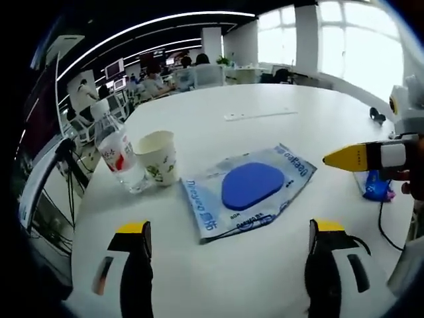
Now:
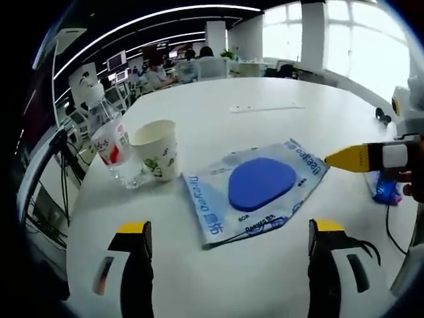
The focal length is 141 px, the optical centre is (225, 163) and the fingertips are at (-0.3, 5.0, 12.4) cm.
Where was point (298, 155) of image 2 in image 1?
[286, 159]
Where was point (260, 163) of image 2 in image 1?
[251, 168]
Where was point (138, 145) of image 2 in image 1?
[141, 154]
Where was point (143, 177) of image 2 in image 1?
[146, 183]
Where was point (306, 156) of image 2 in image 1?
[294, 159]
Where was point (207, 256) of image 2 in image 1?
[203, 249]
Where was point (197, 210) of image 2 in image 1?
[194, 210]
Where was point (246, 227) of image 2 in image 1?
[237, 224]
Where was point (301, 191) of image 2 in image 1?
[289, 192]
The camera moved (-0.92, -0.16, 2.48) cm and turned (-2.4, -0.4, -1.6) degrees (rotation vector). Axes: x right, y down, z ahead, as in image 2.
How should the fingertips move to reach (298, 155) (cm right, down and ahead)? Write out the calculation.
Same point in image 1: (286, 159)
Lens distortion: too large to triangulate
Estimated depth ≈ 22.0 cm
Right of the camera ≈ 12.5 cm
Down from the camera ≈ -1.4 cm
Offset = (right, down, depth) − fingertips = (12.5, -1.4, 22.0) − (-0.3, 5.0, 12.4) = (12.8, -6.4, 9.6) cm
Between the fingers? no
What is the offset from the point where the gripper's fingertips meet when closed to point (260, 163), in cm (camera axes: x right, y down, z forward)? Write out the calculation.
Same point in image 1: (251, 168)
Lens distortion: small
With the camera's turn undone = (251, 168) rotated by (2.4, 0.4, 1.6) degrees = (252, 163)
Parallax in x = 252 − 260 = -8 px, too small to triangulate
Estimated depth ≈ 21.7 cm
Right of the camera = (x − centre x) × depth / focal length = (260 − 225) × 21.7 / 141 = 5.4 cm
Down from the camera = (y − centre y) × depth / focal length = (163 − 163) × 21.7 / 141 = 0.0 cm
Offset = (right, down, depth) − fingertips = (5.4, 0.0, 21.7) − (-0.3, 5.0, 12.4) = (5.7, -5.0, 9.3) cm
Between the fingers? no
